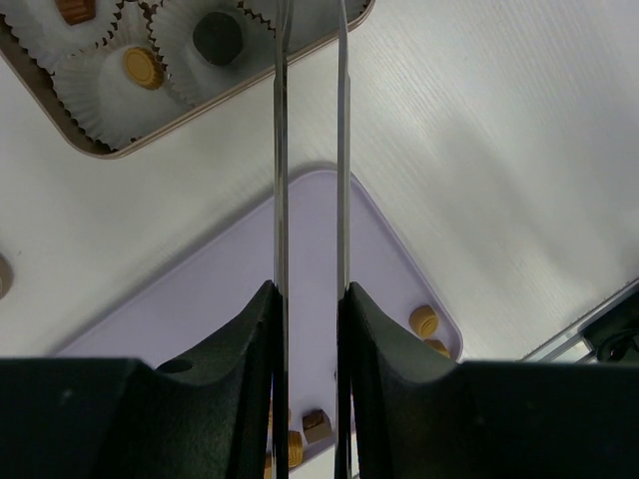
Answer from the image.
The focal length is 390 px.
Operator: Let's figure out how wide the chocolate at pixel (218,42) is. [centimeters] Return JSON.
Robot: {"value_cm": 2.8}
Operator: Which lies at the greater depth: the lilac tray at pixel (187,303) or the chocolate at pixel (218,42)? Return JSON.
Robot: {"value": "lilac tray"}
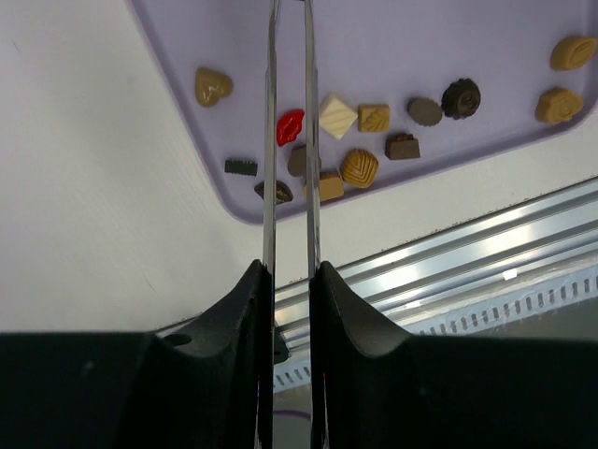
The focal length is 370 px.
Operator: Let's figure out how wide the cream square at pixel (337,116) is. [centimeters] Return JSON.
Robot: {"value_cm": 2.7}
